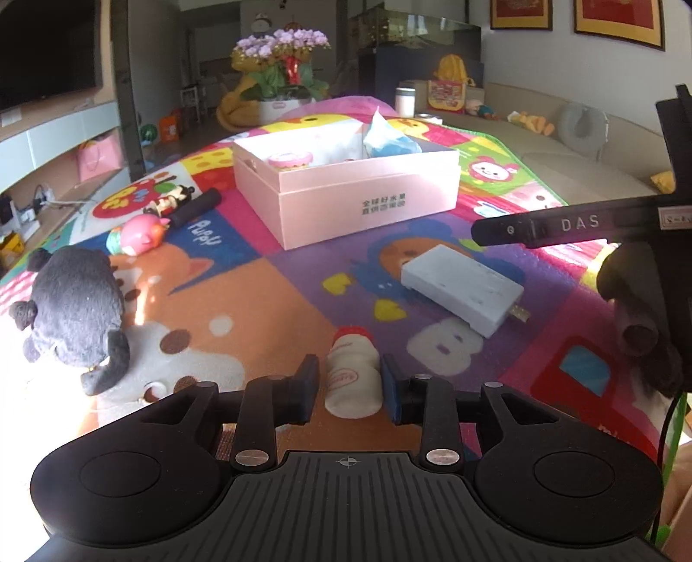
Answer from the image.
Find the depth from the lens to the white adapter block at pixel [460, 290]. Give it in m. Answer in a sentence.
The white adapter block at pixel [460, 290] sits about 0.198 m away.

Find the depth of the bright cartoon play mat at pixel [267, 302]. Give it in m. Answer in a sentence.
The bright cartoon play mat at pixel [267, 302] sits about 0.217 m away.

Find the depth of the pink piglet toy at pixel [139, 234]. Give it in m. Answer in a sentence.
The pink piglet toy at pixel [139, 234] sits about 0.255 m away.

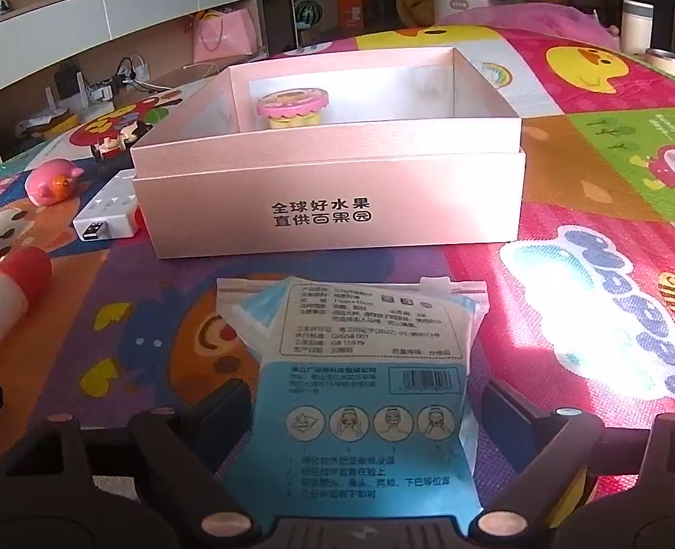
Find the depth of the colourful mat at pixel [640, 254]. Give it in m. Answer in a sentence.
The colourful mat at pixel [640, 254] sits about 0.248 m away.

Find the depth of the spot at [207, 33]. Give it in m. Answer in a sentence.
The spot at [207, 33] sits about 2.059 m away.

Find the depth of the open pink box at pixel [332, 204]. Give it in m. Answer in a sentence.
The open pink box at pixel [332, 204] sits about 0.226 m away.

